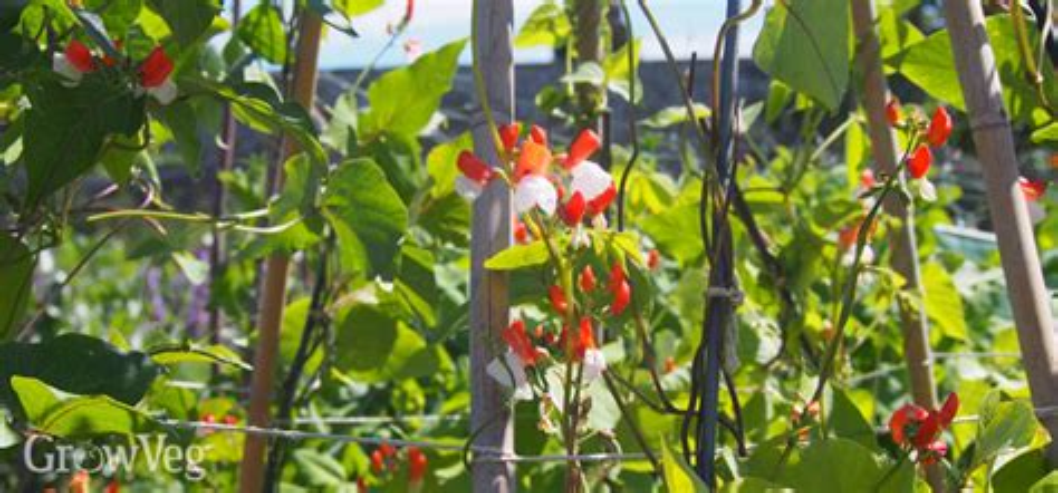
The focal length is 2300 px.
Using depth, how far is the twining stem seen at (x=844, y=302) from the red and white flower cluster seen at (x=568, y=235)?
0.27 m

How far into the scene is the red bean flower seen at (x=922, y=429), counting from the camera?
1.68 m

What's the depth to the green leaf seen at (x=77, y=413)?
1.57 m

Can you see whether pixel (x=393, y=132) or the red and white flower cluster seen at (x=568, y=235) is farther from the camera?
Pixel (x=393, y=132)

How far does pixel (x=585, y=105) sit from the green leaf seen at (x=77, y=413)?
0.94 m

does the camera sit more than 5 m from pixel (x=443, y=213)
No

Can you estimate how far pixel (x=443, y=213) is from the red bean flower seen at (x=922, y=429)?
0.69 m

